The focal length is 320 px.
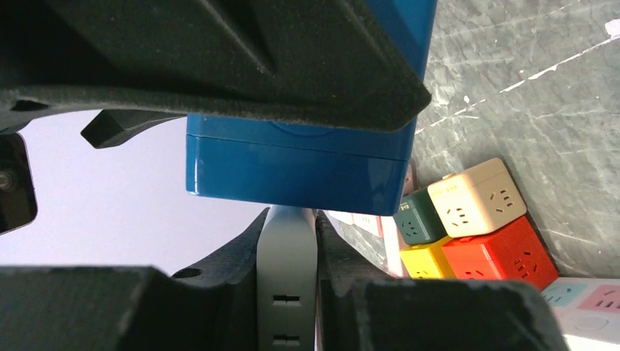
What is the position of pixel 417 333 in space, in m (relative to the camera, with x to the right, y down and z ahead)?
(0.010, 0.015, 0.030)

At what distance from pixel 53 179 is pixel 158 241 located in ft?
0.71

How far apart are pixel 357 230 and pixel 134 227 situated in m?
0.44

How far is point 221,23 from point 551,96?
0.28 metres

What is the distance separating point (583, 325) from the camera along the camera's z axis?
0.21 meters

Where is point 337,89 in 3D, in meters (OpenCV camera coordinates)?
(0.006, -0.020, 0.071)

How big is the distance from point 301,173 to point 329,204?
0.01 metres

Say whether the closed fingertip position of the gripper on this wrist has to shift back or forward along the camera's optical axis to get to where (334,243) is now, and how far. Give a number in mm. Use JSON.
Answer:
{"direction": "back", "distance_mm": 50}

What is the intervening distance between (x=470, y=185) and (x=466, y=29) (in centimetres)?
15.0

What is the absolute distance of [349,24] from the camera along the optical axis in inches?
2.68

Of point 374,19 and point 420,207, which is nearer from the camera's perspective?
point 374,19

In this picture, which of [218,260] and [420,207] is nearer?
[218,260]

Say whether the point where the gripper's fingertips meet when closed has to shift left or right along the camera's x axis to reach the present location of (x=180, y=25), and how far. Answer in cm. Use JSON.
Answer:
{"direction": "left", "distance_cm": 2.1}

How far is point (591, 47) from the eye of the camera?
0.709ft

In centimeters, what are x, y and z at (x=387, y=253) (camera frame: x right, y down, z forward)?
(11.5, 11.1, 46.0)

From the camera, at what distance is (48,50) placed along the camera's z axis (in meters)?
0.06

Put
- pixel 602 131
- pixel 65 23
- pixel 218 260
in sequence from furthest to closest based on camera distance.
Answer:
pixel 602 131, pixel 218 260, pixel 65 23

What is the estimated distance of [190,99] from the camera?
0.216ft

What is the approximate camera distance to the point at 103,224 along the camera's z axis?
58.8cm

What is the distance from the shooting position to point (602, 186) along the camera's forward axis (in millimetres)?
232

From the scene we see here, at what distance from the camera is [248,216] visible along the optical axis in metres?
0.68

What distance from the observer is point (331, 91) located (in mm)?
71

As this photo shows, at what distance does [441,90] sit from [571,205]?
6.52 inches

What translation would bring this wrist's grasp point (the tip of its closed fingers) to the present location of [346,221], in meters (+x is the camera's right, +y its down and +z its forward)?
(0.087, 0.078, 0.539)

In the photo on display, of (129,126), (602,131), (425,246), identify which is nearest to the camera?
(129,126)

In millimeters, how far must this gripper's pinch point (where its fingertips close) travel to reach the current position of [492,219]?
208

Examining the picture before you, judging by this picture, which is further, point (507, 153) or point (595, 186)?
point (507, 153)
